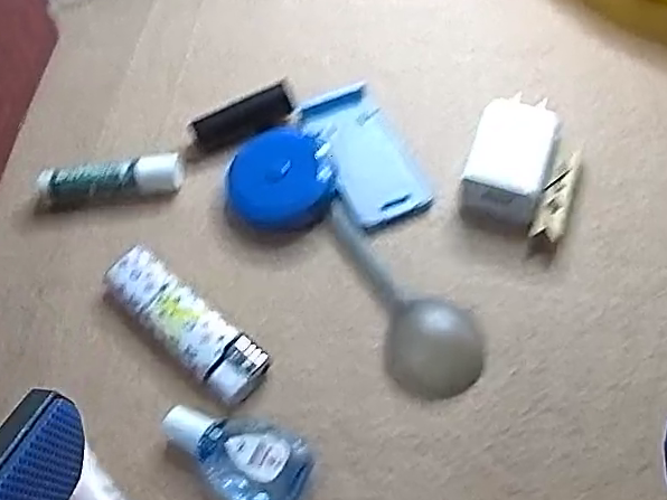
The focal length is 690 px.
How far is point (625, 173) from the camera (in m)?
0.315
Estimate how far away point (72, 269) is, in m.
0.288
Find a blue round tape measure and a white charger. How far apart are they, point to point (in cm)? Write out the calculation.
Blue round tape measure: at (284, 175), depth ≈ 29.8 cm
White charger: at (508, 164), depth ≈ 29.1 cm
Difference across the image ≈ 9.6 cm
Depth difference = 29.8 - 29.1 = 0.7 cm
Distance = √(difference across the image² + depth difference²) = √(9.6² + 0.7²) = 9.6 cm
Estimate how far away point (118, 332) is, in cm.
26.9
